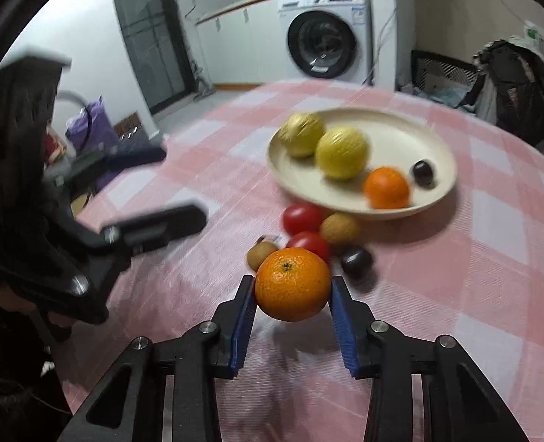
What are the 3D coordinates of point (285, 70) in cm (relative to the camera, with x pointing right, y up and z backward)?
(7.7, 114.8, -150.0)

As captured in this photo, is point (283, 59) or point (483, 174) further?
point (283, 59)

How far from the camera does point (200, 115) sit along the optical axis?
5.862 feet

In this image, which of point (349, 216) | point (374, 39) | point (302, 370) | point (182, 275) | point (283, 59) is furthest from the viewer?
point (283, 59)

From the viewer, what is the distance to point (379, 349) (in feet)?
0.213

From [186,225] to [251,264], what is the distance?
59 millimetres

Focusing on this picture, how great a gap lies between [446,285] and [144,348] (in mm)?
183

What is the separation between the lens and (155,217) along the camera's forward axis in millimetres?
98

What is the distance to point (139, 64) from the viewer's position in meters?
1.557

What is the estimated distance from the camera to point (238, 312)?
0.295 feet

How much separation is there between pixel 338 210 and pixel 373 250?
0.041 m

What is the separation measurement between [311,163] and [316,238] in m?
0.117

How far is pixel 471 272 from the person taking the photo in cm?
12.7

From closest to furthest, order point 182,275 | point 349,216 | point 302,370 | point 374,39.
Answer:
1. point 302,370
2. point 349,216
3. point 182,275
4. point 374,39

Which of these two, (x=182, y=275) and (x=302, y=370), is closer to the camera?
(x=302, y=370)

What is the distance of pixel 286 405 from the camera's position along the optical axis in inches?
4.10

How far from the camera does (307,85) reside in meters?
0.450

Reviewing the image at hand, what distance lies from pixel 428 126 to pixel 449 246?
0.226 metres

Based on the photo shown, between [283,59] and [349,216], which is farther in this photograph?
[283,59]

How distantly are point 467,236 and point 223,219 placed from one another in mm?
224

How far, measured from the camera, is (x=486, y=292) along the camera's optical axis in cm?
11.2

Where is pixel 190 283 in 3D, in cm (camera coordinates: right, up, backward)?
(-6.7, -5.0, -17.5)

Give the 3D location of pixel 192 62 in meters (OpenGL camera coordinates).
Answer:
(-0.861, 1.630, -1.888)
